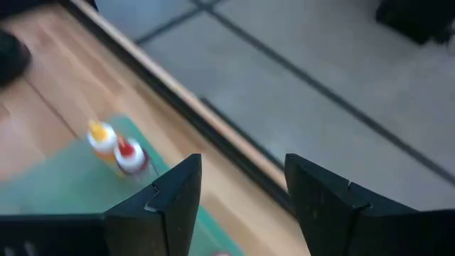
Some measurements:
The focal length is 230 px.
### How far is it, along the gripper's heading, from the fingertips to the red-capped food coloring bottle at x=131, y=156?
Around 0.118 m

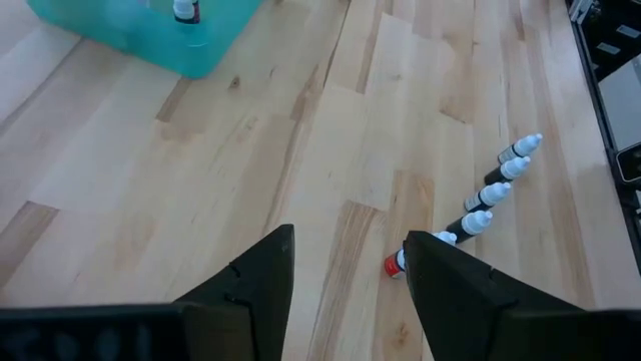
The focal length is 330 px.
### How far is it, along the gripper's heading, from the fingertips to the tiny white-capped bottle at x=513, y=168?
Around 0.194 m

